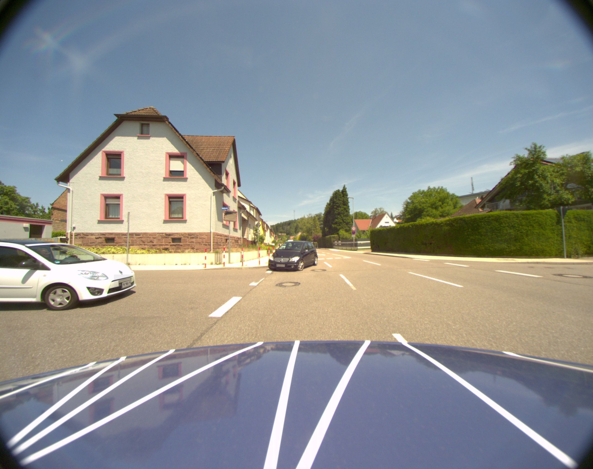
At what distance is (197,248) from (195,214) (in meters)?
2.22

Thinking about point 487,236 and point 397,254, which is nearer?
point 487,236

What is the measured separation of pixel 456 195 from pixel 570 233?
5441cm

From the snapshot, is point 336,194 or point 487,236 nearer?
point 487,236

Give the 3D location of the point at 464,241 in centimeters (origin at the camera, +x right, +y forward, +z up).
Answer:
(1152, 1436, -34)

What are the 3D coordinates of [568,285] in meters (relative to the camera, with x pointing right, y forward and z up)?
(8.26, 6.35, -1.48)

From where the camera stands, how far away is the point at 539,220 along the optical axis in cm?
1277

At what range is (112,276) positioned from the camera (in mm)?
5147

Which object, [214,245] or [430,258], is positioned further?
[430,258]

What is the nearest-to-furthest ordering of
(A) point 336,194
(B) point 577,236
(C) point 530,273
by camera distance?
(C) point 530,273 < (B) point 577,236 < (A) point 336,194

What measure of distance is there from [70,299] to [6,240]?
1897 cm

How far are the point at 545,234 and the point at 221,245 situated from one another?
20737 millimetres

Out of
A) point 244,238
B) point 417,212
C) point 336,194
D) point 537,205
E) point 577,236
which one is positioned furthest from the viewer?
point 417,212

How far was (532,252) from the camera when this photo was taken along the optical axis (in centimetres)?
1285

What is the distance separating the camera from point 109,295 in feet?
16.0

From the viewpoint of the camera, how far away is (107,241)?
13.4 metres

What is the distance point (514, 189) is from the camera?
54.6 feet

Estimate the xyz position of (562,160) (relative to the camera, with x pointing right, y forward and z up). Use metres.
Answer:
(18.79, 14.75, 5.39)

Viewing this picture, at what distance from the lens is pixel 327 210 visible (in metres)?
52.6

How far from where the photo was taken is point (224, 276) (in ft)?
31.2

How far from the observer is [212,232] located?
1367cm

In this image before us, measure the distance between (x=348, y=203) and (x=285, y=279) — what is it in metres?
42.6

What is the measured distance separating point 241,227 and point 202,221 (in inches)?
353
